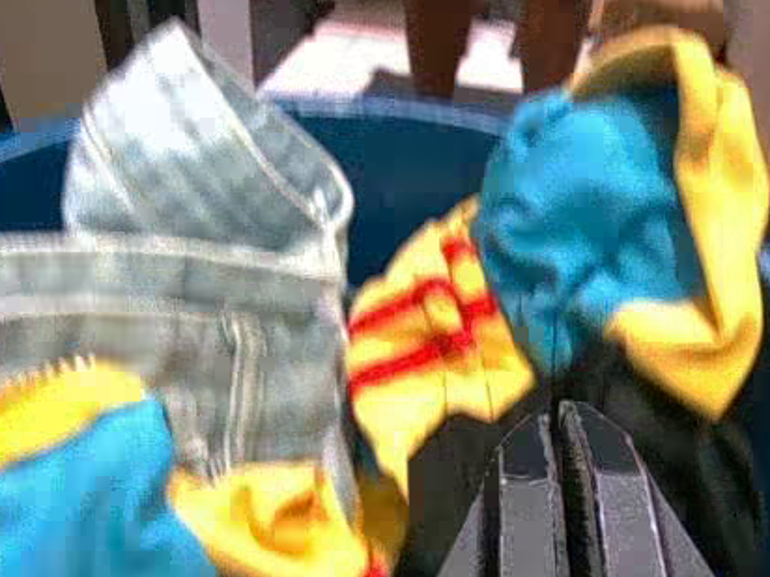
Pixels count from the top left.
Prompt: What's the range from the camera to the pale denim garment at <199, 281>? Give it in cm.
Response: 24.3 centimetres or so.

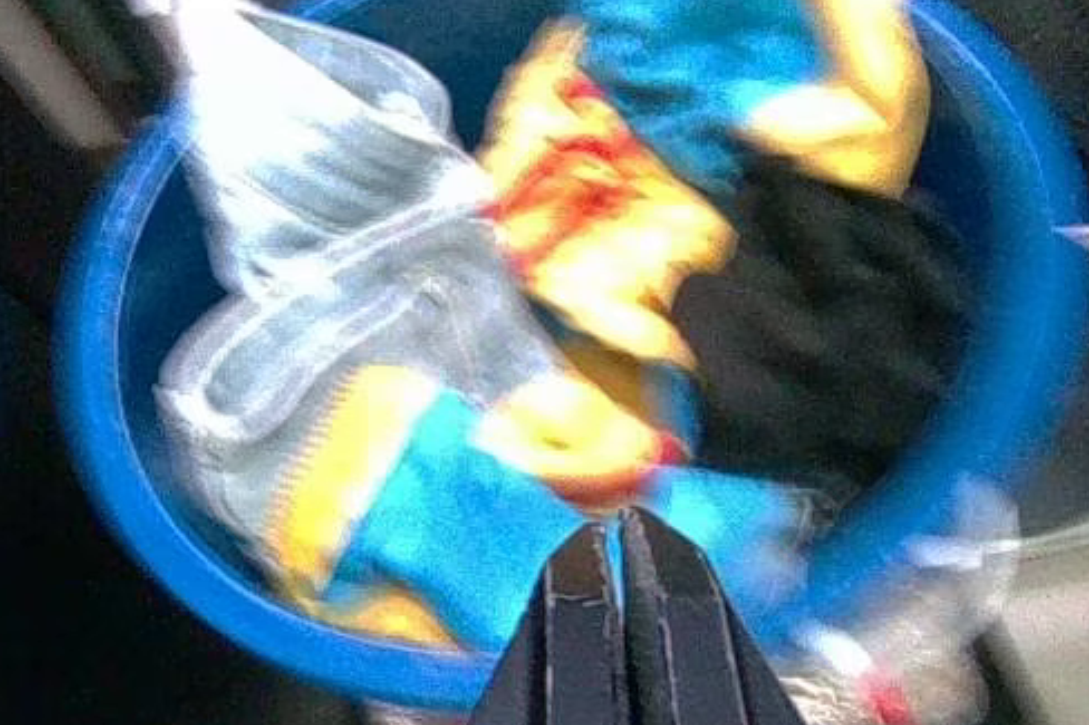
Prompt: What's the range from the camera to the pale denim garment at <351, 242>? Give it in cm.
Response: 33.8 centimetres or so.

